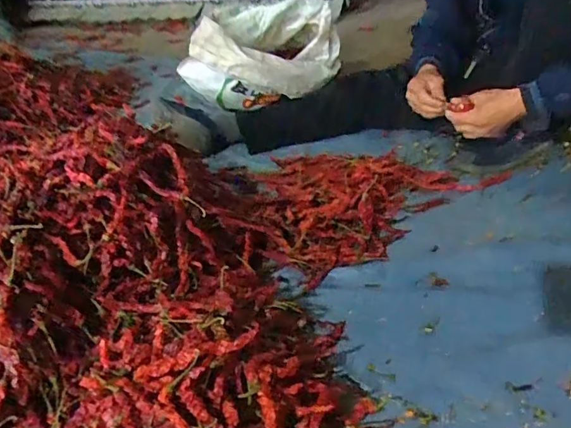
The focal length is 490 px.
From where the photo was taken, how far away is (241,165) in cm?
117.1

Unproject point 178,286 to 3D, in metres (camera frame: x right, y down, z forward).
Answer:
(-0.148, 0.100, 0.671)

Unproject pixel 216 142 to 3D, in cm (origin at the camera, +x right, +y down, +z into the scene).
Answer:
(-18.0, -18.7, 127.1)

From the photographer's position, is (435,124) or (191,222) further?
(435,124)

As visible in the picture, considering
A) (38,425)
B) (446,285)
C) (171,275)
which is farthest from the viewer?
(446,285)

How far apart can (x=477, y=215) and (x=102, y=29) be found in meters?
2.115

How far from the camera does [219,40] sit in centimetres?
129.7

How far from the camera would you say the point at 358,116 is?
4.385ft

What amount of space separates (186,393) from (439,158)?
0.820 m

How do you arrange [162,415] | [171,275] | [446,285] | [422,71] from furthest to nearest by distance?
[422,71]
[446,285]
[171,275]
[162,415]

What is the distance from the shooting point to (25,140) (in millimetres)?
1366

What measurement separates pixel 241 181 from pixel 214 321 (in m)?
0.587

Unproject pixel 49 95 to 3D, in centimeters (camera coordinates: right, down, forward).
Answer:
(-70.7, -35.4, 145.9)

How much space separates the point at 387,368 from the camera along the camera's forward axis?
63.2 cm

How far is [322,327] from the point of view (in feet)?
2.297

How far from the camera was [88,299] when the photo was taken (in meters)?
0.634

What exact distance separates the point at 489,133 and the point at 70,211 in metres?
0.760

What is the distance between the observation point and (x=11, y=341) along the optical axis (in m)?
0.529

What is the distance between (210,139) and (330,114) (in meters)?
0.350

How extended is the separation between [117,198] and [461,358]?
49.9 centimetres

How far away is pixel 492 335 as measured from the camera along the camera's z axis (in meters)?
0.656

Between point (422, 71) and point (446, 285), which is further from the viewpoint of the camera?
point (422, 71)
